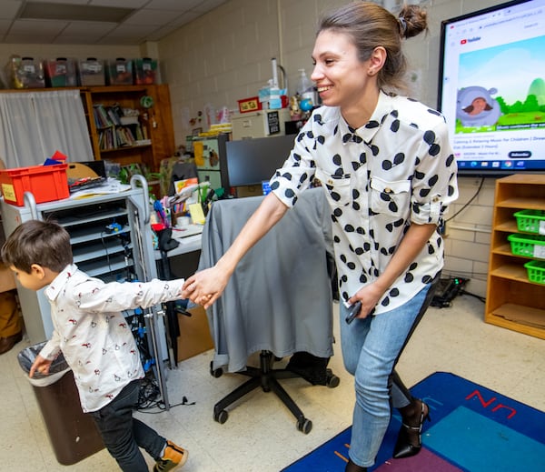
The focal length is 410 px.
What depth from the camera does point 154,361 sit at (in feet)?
6.58

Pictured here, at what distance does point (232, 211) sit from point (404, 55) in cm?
82

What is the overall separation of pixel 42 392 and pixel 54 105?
4444 millimetres

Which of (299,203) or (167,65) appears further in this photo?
(167,65)

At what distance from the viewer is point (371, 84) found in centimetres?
117

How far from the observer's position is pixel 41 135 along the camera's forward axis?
5.01 meters

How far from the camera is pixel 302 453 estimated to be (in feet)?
5.40

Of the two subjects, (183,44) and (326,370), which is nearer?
(326,370)

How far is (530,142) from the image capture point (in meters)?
2.39

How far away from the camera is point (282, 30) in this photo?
3828 millimetres

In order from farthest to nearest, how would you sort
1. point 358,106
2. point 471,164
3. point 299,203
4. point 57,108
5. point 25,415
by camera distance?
point 57,108 > point 471,164 > point 25,415 > point 299,203 > point 358,106

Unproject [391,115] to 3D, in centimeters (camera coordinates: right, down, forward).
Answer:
(33, -34, 117)

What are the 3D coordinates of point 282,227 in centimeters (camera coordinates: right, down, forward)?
(4, -3, 167)

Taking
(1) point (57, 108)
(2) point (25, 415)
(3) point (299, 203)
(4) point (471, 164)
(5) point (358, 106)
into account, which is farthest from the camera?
(1) point (57, 108)

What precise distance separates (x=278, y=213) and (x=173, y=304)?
1.14 metres

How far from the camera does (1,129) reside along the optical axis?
473cm

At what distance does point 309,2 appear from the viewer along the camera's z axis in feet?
11.5

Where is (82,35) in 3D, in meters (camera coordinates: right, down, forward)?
(-2.34, -2.46, 5.08)

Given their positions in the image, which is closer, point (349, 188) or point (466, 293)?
point (349, 188)

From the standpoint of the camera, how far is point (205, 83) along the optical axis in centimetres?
500

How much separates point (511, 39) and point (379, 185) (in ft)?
6.04

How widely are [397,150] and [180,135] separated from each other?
4979mm

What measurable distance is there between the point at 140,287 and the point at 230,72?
12.7 feet
